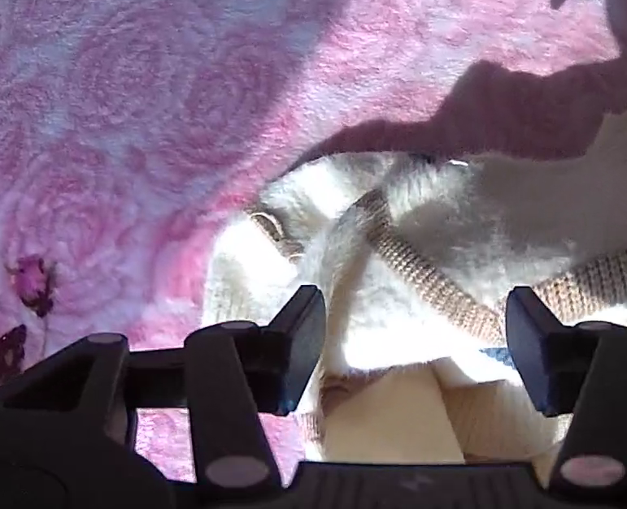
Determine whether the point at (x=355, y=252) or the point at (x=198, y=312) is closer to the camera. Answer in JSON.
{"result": "point at (x=355, y=252)"}
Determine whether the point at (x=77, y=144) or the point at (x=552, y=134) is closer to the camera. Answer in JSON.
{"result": "point at (x=552, y=134)"}
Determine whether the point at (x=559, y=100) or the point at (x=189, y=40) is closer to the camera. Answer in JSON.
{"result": "point at (x=559, y=100)"}
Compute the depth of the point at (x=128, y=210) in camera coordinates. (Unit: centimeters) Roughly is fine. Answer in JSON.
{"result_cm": 41}
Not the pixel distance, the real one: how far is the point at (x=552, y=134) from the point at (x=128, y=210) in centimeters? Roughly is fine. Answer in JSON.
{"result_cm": 30}
